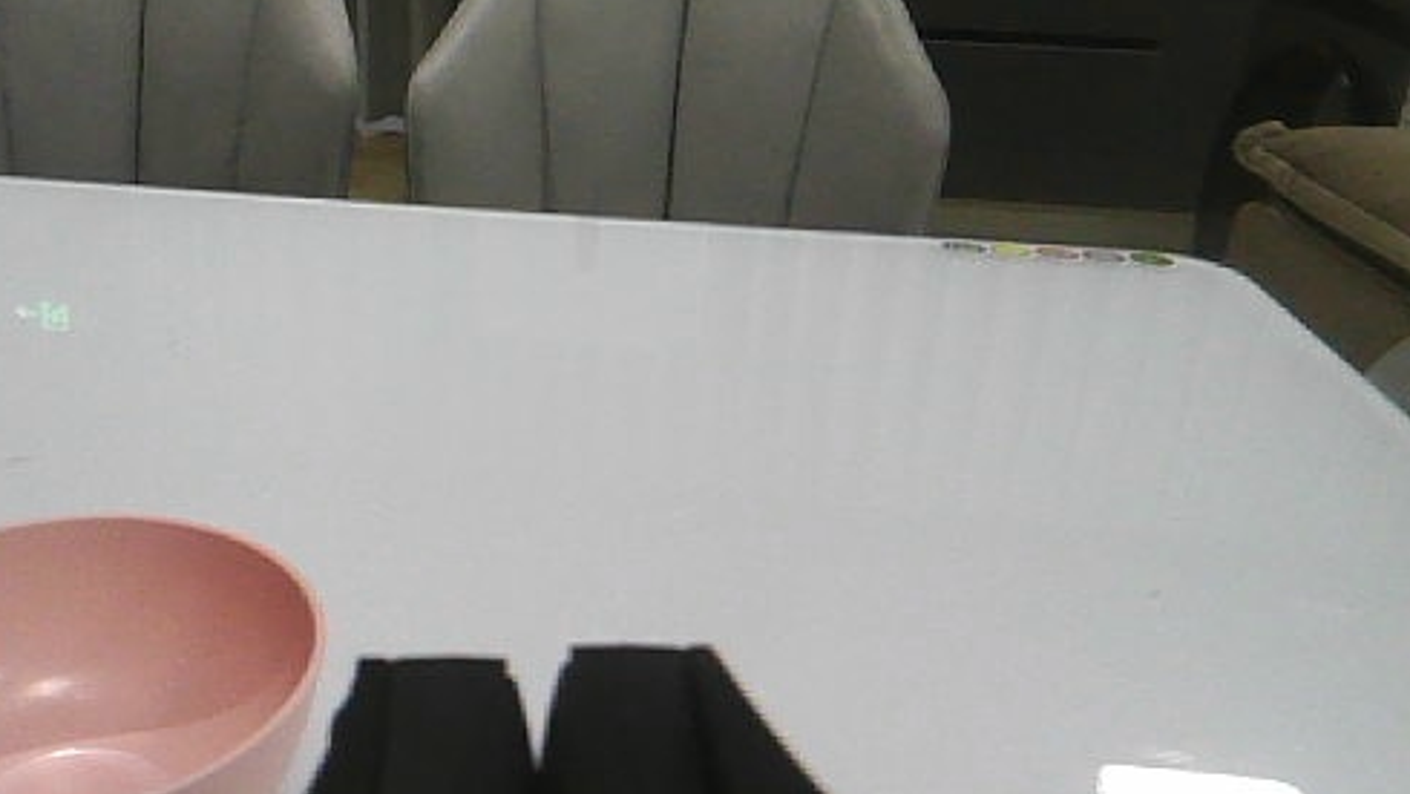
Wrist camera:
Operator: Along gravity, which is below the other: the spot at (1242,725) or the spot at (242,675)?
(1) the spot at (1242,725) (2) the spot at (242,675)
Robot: 1
